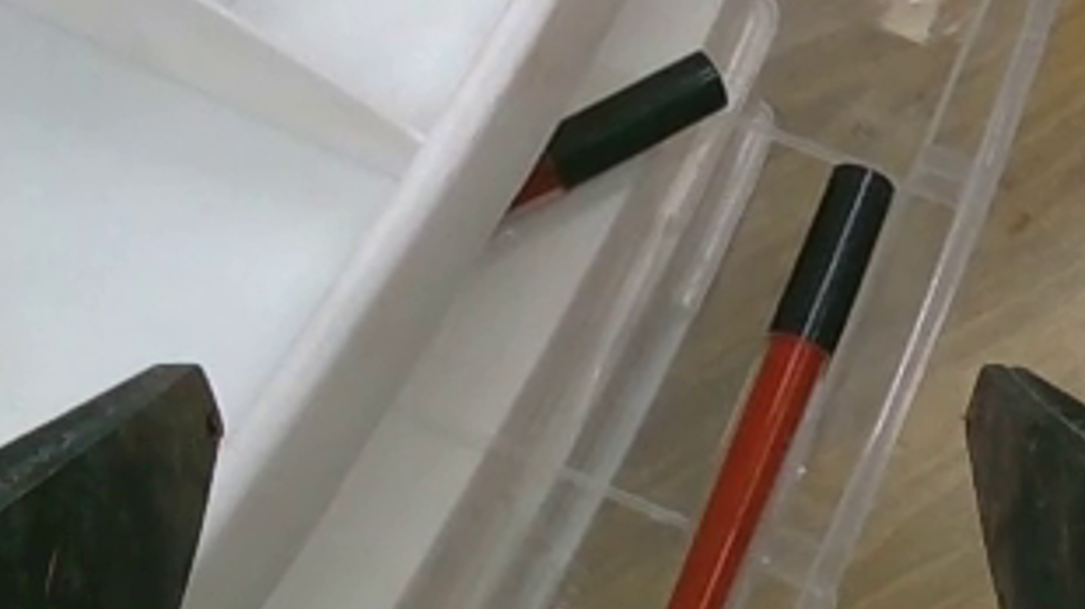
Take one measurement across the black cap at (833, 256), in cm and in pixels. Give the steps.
Real span ≈ 3.6 cm
Endpoints: (803, 337), (866, 170)
Span in the image = √((866 - 803)² + (337 - 170)²) = 178 px
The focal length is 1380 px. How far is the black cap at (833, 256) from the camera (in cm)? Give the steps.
Depth = focal length × real span / span in the image = 1380 × 3.6 / 178 = 27.9 cm
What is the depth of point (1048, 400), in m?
0.13
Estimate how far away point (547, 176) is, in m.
0.28
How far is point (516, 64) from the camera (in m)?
0.21
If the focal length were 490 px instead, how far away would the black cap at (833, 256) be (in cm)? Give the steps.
Depth = focal length × real span / span in the image = 490 × 3.6 / 178 = 9.9 cm
